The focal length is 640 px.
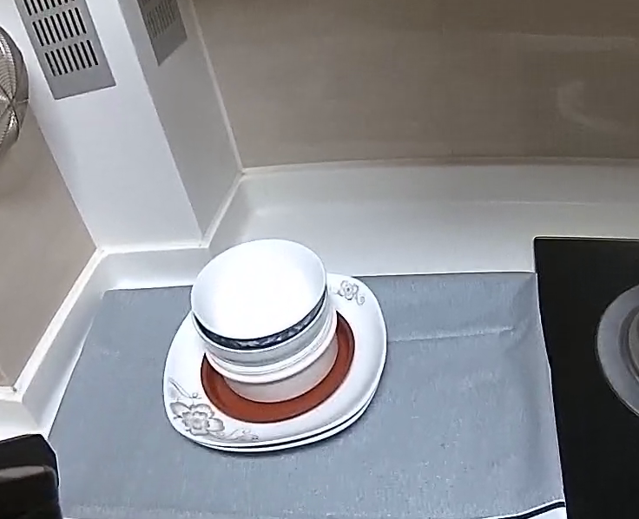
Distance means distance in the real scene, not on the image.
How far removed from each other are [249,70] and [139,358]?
0.361 meters

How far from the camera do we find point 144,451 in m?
0.590

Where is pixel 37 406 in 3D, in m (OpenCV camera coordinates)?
(-0.307, 0.148, 0.644)

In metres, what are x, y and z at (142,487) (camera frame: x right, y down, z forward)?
(-0.166, 0.205, 0.557)

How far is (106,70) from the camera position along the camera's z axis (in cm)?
62.7

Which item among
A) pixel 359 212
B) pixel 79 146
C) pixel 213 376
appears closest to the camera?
pixel 213 376

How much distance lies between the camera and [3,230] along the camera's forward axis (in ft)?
2.035

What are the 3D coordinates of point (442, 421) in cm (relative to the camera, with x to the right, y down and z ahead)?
(10.9, 14.2, 55.6)

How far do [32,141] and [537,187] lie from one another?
0.590 metres

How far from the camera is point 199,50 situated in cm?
73.7

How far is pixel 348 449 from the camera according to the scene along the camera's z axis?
55.1cm

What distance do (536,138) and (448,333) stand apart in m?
0.284

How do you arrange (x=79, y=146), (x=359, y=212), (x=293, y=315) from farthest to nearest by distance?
(x=359, y=212)
(x=79, y=146)
(x=293, y=315)

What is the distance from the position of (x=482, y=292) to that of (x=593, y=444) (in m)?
0.213

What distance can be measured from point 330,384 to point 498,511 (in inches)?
7.56

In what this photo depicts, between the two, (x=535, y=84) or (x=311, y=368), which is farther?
(x=535, y=84)

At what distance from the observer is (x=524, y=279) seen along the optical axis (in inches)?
26.41

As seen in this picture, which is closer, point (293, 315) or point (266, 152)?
point (293, 315)

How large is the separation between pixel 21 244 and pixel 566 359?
571 millimetres

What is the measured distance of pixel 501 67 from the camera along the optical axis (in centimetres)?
69.9

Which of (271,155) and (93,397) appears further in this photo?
(271,155)

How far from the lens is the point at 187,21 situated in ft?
2.330

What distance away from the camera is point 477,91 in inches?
28.51
